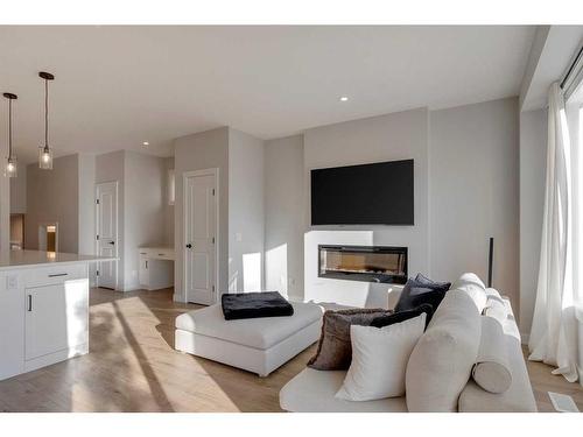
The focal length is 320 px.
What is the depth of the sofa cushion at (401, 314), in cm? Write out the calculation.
Edge pixels: (374, 318), (430, 319)
Real size ≈ 29.4 cm
Apparent size = √((430 − 374)² + (319 − 318)²) = 56 px
Depth = focal length × real size ÷ apparent size = 320 × 29.4 ÷ 56 = 168.0 cm
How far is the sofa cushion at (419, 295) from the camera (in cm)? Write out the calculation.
Edge pixels: (393, 310), (451, 284)
Real size ≈ 46.3 cm
Apparent size = √((451 − 393)² + (310 − 284)²) = 64 px
Depth = focal length × real size ÷ apparent size = 320 × 46.3 ÷ 64 = 231.5 cm
